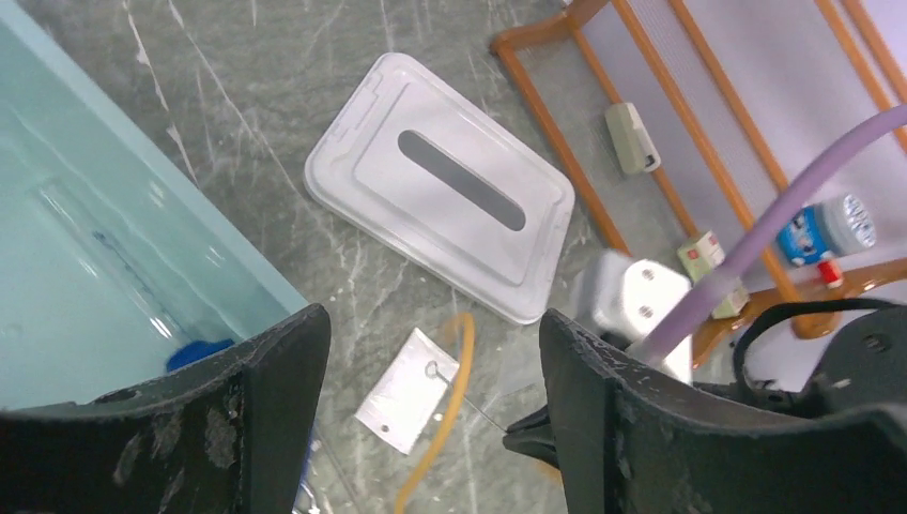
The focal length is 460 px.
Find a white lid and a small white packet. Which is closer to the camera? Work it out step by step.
White lid: pixel (467, 209), depth ≈ 49.4 cm
Small white packet: pixel (398, 407), depth ≈ 40.7 cm
Depths: 40.7 < 49.4
Answer: small white packet
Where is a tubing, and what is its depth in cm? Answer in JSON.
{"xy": [688, 315], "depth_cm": 17.0}
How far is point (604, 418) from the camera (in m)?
0.085
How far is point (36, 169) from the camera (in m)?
0.325
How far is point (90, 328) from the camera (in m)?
0.315
